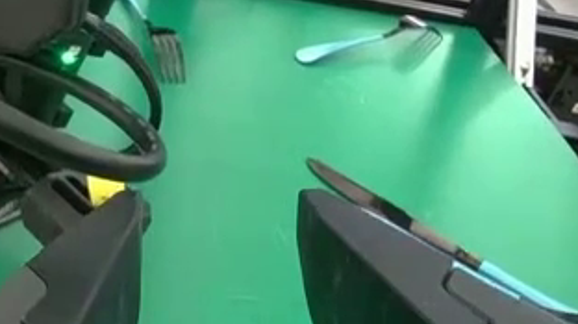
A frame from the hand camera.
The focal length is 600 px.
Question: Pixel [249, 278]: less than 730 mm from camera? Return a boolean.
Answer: true

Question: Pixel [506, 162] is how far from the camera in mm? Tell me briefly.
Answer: 514 mm or so.

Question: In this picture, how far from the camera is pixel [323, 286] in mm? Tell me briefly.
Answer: Roughly 98 mm.

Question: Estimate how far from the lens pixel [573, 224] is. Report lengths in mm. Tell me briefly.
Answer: I'd estimate 469 mm.

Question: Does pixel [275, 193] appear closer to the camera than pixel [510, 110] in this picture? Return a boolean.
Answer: true

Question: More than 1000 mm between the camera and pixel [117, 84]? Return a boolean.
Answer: false

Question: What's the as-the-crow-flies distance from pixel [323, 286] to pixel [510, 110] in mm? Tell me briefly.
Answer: Roughly 533 mm.

